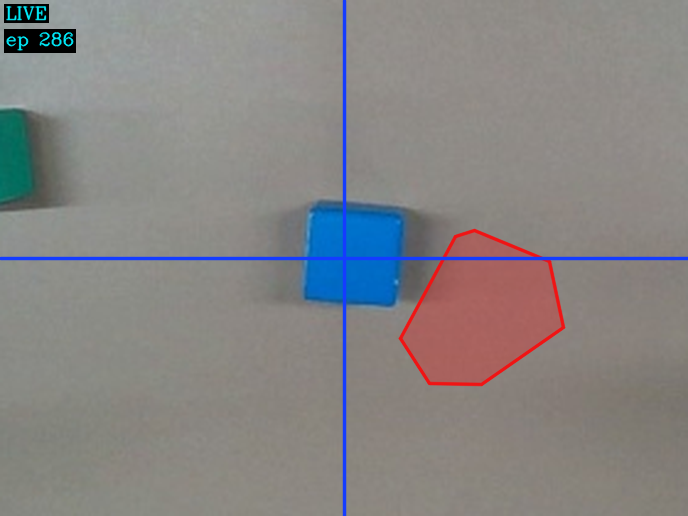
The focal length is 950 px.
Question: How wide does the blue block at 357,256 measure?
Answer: 5.2 centimeters

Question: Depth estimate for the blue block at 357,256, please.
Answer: 50.2 centimeters

